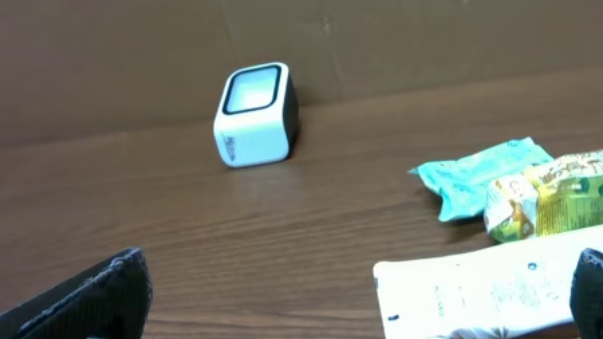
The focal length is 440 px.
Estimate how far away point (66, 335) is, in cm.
7.0
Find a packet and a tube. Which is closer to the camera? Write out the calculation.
Packet: pixel (587, 189), depth ≈ 30.2 cm
Tube: pixel (468, 300), depth ≈ 26.2 cm
Compare the depths: 26.2 < 30.2
Closer: tube
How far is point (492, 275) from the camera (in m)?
0.27
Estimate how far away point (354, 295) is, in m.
0.32
